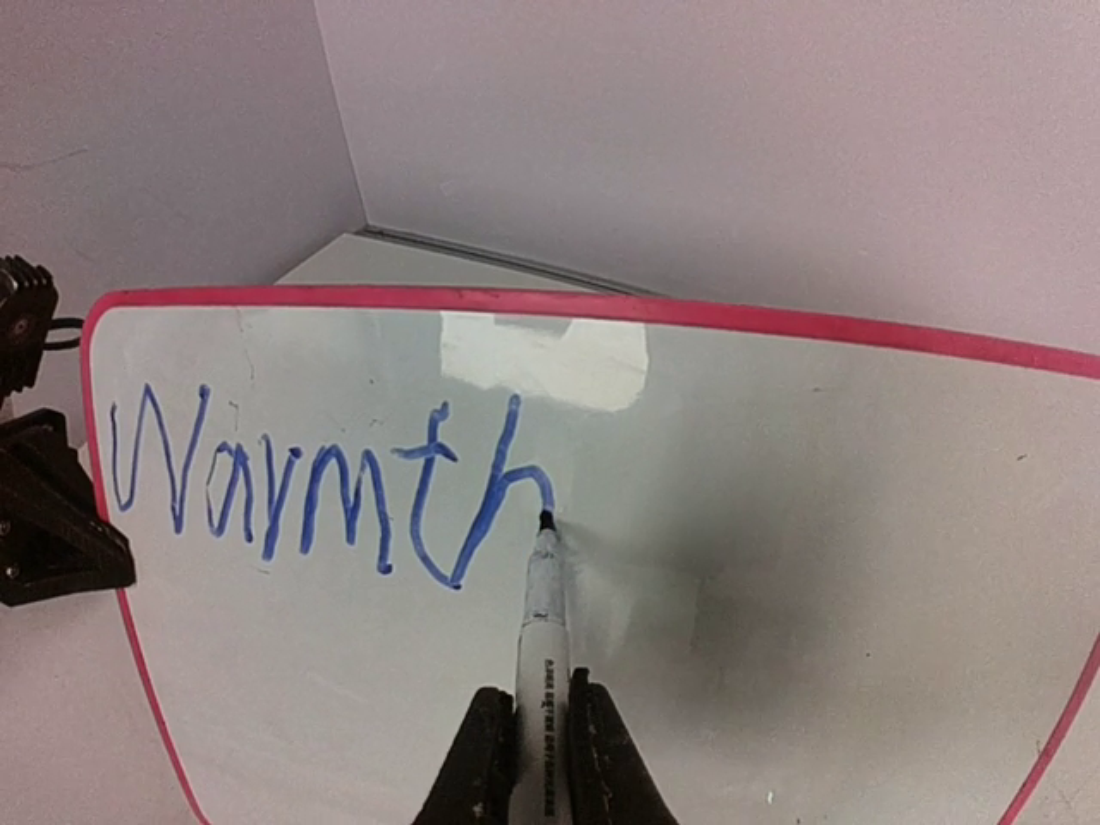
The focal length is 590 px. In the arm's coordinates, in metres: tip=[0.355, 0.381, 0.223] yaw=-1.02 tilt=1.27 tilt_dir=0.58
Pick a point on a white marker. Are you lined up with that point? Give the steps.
White marker: pixel (542, 669)
Where the gripper would land if lowered straight down: (549, 709)
Error right in the image: about -0.001 m
Error up in the image: about 0.006 m
Image right, in the arm's axes = (cos(yaw), sin(yaw)) = (cos(-1.02), sin(-1.02)) = (0.523, -0.852)
Image up, in the arm's axes = (-sin(yaw), cos(yaw)) = (0.852, 0.523)
Move = error right * image right + error up * image up = -0.001 * (0.523, -0.852) + 0.006 * (0.852, 0.523) = (0.005, 0.004) m
Target = tip + move = (0.355, 0.381) + (0.005, 0.004) = (0.360, 0.385) m
Length of the move = sqrt(0.005^2 + 0.004^2) = 0.006 m
Lined up (within 0.02 m)? 0.006 < 0.02, so yes
